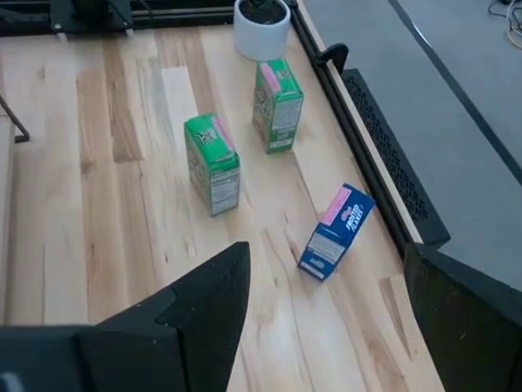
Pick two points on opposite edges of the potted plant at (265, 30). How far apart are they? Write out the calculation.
Physical span ≈ 9.7 cm
Edge pixels: (234, 30), (287, 30)
Span in pixels = 287 − 234 = 53 px
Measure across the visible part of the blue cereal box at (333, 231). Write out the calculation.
Physical span ≈ 3.9 cm
Edge pixels: (320, 223), (351, 242)
Span in pixels = √((351 − 320)² + (242 − 223)²) = 36 px
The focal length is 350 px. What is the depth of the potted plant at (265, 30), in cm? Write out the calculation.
Depth = focal length × physical span ÷ span in pixels = 350 × 9.7 ÷ 53 = 64.1 cm
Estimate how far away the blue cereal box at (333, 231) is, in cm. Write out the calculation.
Depth = focal length × physical span ÷ span in pixels = 350 × 3.9 ÷ 36 = 37.9 cm
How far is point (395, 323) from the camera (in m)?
0.458
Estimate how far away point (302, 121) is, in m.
0.606
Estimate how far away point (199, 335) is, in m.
0.066
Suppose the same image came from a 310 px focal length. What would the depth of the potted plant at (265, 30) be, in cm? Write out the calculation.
Depth = focal length × physical span ÷ span in pixels = 310 × 9.7 ÷ 53 = 56.7 cm
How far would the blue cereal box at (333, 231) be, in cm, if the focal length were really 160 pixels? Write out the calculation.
Depth = focal length × physical span ÷ span in pixels = 160 × 3.9 ÷ 36 = 17.3 cm
